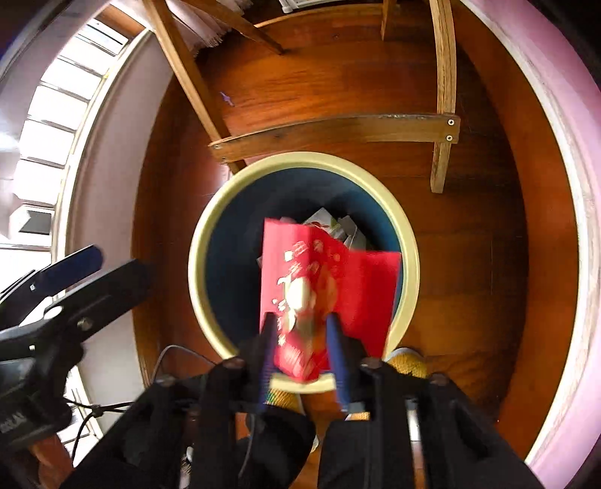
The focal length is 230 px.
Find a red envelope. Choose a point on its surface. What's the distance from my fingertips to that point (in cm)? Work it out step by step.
Where the fingertips would meet: pixel (303, 322), depth ≈ 12.9 cm
Red envelope: pixel (311, 277), depth ≈ 12.7 cm
Ahead = object depth − fingertip depth = 12.7 − 12.9 = -0.2 cm
Right of the fingertips ≈ 0.5 cm
Down from the fingertips ≈ -2.6 cm
Distance = √(ahead² + right² + down²) = √((-0.2)² + 0.5² + (-2.6)²) = 2.7 cm
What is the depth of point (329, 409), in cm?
43.7
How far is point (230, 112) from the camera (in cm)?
54.9
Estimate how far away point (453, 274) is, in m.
0.371
